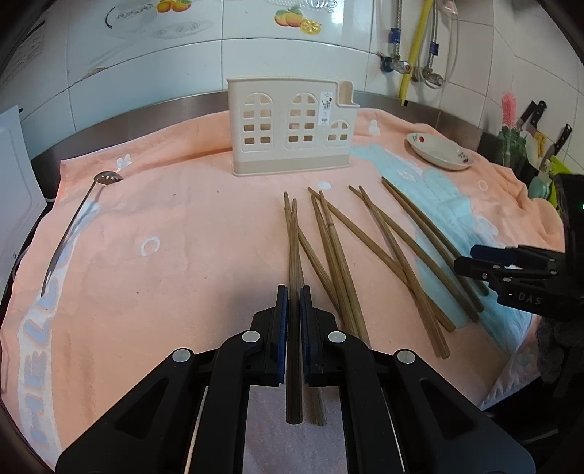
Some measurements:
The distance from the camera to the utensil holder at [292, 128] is 28.2 cm.
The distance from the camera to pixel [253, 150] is 29.4 cm.
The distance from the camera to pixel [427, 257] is 20.6 cm.
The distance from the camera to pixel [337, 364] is 6.5 cm.
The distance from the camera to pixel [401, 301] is 17.2 cm.
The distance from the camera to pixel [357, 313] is 15.9 cm.
